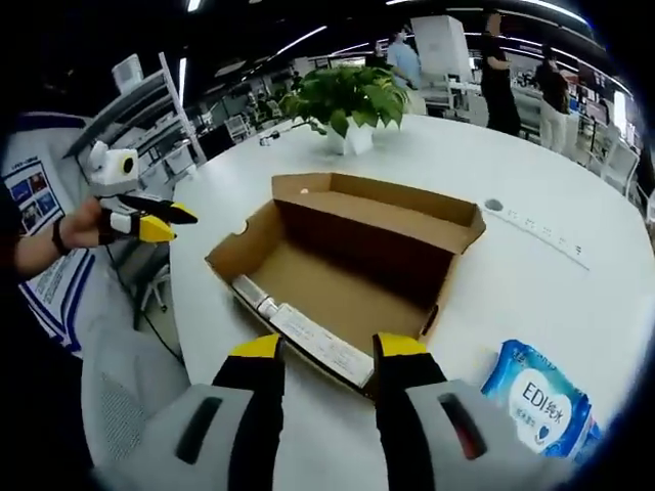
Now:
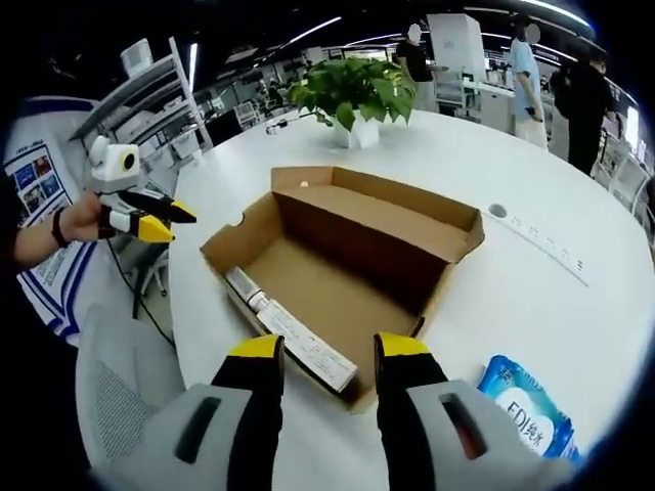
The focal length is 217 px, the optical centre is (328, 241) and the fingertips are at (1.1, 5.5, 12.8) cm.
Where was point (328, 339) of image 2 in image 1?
[345, 337]
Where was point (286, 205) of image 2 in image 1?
[287, 211]
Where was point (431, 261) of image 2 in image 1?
[437, 254]
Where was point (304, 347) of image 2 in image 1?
[321, 346]
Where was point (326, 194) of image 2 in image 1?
[327, 199]
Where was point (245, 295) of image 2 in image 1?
[253, 302]
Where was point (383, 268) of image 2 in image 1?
[390, 265]
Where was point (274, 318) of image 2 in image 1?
[288, 321]
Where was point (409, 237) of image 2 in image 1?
[413, 233]
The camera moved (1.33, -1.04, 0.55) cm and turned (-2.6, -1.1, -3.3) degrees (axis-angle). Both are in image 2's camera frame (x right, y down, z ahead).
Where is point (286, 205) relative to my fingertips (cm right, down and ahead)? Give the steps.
Match in image 1: (287, 211)
Lens distortion: small
With the camera's turn undone = (287, 211) rotated by (2.6, 1.1, 3.3) degrees = (293, 199)
Parallax in x = 293 − 286 = 7 px, too small to triangulate
Depth by eye ≈ 33.3 cm
Right of the camera ≈ -6.7 cm
Down from the camera ≈ -5.8 cm
From the fingertips = (right, down, depth) − fingertips = (-6.7, -5.8, 33.3) − (1.1, 5.5, 12.8) = (-7.8, -11.3, 20.5) cm
Between the fingers? no
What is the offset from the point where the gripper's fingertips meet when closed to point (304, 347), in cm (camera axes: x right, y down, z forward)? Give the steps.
Match in image 1: (321, 346)
Lens distortion: small
With the camera's turn undone = (321, 346) rotated by (2.6, 1.1, 3.3) degrees = (320, 334)
Parallax in x = 320 − 304 = 16 px
Pixels from centre = 320 − 328 = -8 px
Depth = (focal length × move right − pixels from centre × move ahead) / parallax = (217 × 1.33 − (-8) × 0.55) / 16 = (288.61 − (-4.4)) / 16 = 293.01 / 16 = 18.3 cm
Right of the camera ≈ -2.2 cm
Down from the camera ≈ 9.8 cm
From the fingertips = (right, down, depth) − fingertips = (-2.2, 9.8, 18.3) − (1.1, 5.5, 12.8) = (-3.3, 4.3, 5.5) cm
Between the fingers? no
